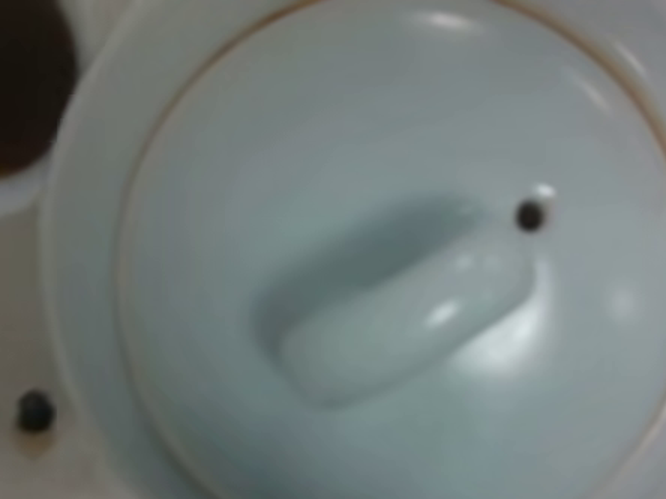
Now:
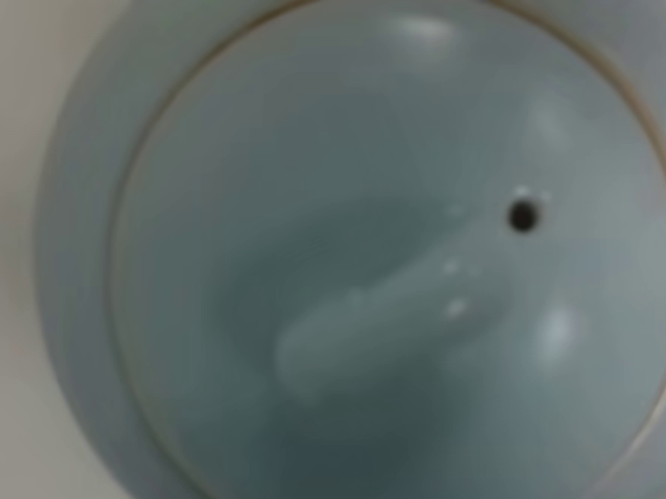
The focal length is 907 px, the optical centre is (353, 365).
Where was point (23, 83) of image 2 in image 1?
out of view
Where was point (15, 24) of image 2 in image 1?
out of view
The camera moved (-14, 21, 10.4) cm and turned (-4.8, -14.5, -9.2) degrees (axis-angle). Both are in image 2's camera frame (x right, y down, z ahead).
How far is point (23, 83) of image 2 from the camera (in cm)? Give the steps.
In image 1: out of view, so can't triangulate
Depth by eye ≈ 25.8 cm
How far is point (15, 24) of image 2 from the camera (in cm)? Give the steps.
In image 1: out of view, so can't triangulate
Depth by eye ≈ 25.5 cm
